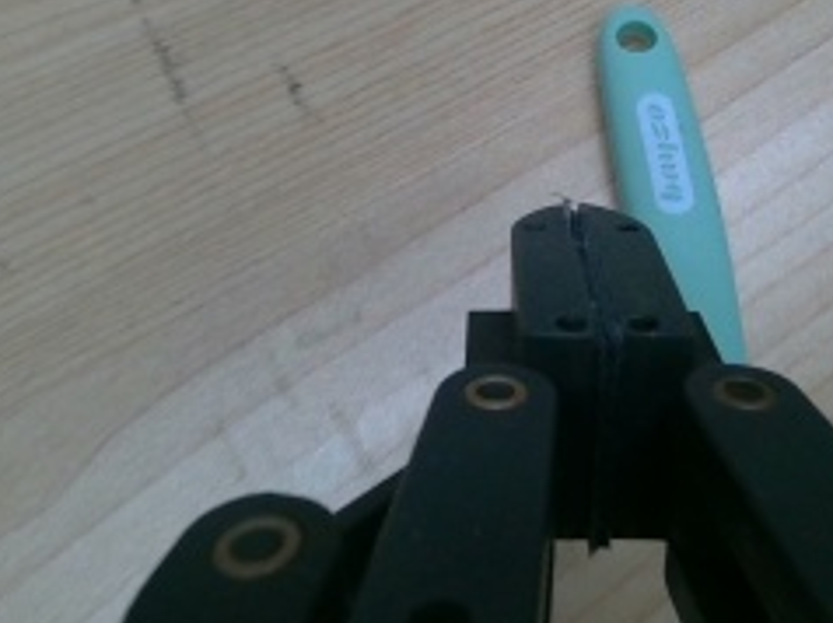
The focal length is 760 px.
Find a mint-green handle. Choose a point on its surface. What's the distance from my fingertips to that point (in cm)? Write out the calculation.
Where the fingertips would meet: pixel (562, 278), depth ≈ 11.4 cm
Mint-green handle: pixel (659, 155), depth ≈ 13.9 cm
Forward = object depth - fingertip depth = 13.9 - 11.4 = 2.5 cm
Right of the fingertips ≈ 2.0 cm
Down from the fingertips ≈ -2.1 cm
Total distance = √(forward² + right² + down²) = √(2.5² + 2.0² + (-2.1)²) = 3.8 cm
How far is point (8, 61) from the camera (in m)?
0.16
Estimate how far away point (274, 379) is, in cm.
13.4
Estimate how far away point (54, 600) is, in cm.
12.2
